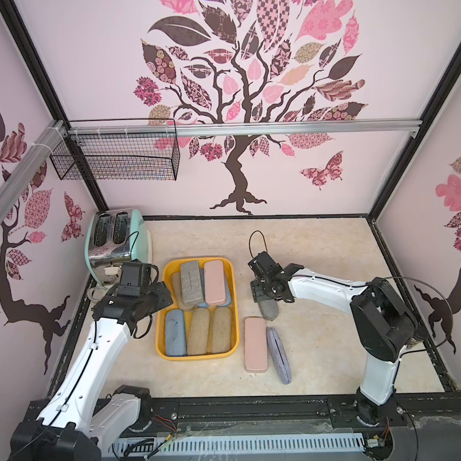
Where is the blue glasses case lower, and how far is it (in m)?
(203, 304), 0.920 m
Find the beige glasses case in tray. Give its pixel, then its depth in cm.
(220, 330), 86.8 cm
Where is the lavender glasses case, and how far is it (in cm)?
(277, 349), 81.2 cm
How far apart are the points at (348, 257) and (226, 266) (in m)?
0.49
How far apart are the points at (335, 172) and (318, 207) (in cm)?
16.9
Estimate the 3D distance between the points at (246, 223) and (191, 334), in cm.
55.9
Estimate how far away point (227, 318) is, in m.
0.90
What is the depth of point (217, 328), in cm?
87.4
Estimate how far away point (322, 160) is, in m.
1.09
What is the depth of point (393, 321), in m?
0.51
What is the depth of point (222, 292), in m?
0.92
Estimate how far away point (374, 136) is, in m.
1.02
